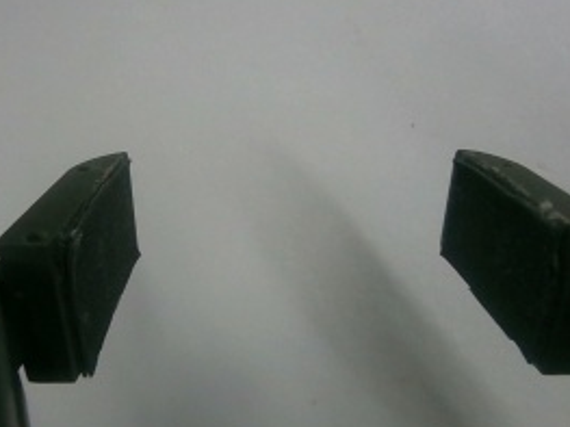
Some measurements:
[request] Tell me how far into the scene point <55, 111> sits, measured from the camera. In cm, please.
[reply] 18.0cm
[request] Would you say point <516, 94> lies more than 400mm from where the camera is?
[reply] Nope
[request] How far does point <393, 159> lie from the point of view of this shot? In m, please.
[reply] 0.154m
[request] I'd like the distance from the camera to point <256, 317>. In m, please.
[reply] 0.139m
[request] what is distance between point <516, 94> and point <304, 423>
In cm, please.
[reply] 12.2cm
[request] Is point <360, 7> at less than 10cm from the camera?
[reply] Nope
